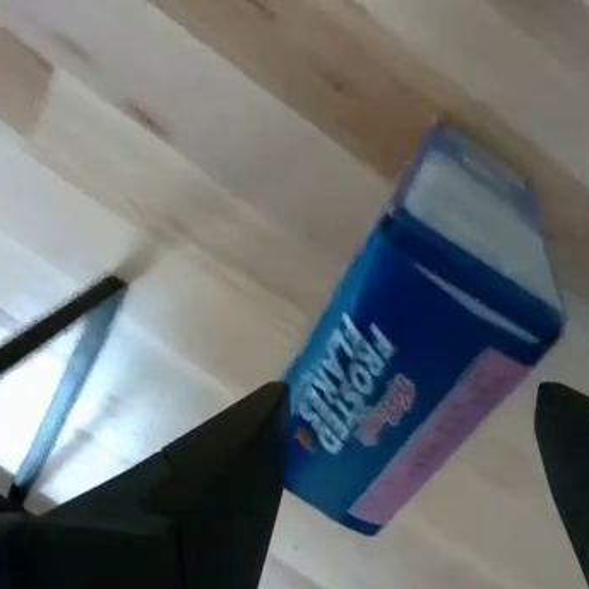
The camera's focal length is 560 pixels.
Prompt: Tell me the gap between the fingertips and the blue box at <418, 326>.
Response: Estimated at 18 millimetres.

